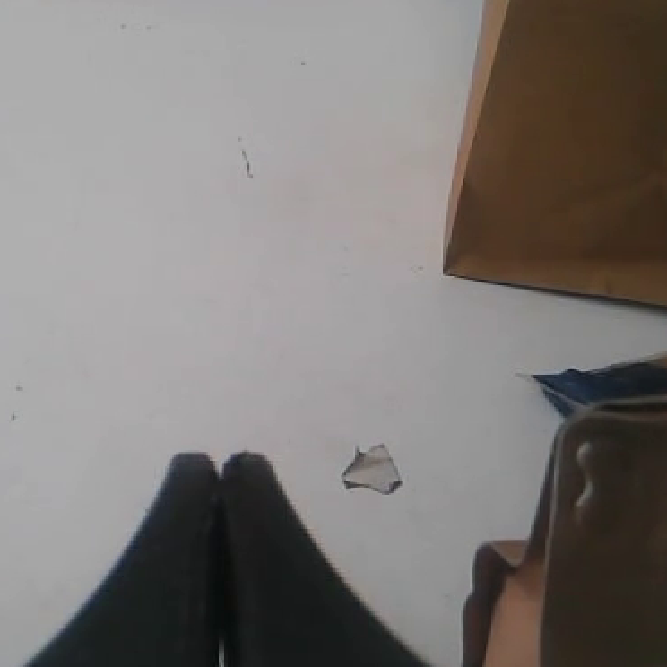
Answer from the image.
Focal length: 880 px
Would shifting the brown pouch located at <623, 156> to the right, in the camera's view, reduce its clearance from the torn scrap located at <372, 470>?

No.

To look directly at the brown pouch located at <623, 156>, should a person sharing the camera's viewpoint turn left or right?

Right.

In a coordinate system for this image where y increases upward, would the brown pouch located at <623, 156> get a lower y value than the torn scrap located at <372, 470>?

No.

